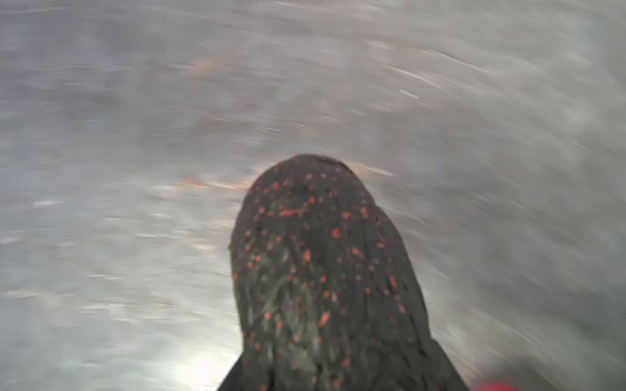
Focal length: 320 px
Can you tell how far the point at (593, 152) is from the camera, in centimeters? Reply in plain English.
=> Along the camera's viewing axis, the point at (593, 152) is 21.3 cm out.
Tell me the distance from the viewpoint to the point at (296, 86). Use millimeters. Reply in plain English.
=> Along the camera's viewing axis, the point at (296, 86) is 268 mm out.
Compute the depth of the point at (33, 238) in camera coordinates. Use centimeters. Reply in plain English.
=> The point at (33, 238) has a depth from the camera of 29.3 cm.
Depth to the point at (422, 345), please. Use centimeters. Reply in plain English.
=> The point at (422, 345) is at a depth of 6.7 cm.
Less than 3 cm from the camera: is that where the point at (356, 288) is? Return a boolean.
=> false
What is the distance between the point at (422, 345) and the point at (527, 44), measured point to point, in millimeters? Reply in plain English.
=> The 3D distance between the point at (422, 345) and the point at (527, 44) comes to 263 mm.
